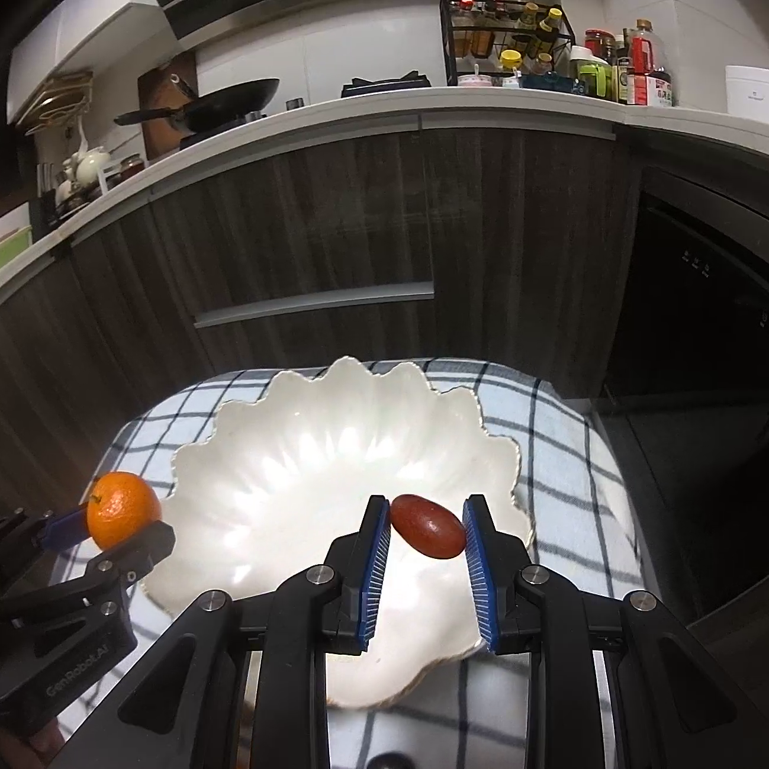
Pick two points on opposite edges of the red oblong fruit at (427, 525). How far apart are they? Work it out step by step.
Physical span ≈ 1.6 cm
Opposite edges: (415, 548), (439, 505)
Span in pixels = √((439 - 415)² + (548 - 505)²) = 49 px
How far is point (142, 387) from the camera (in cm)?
89.0
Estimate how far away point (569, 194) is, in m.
0.561
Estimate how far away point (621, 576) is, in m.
0.217
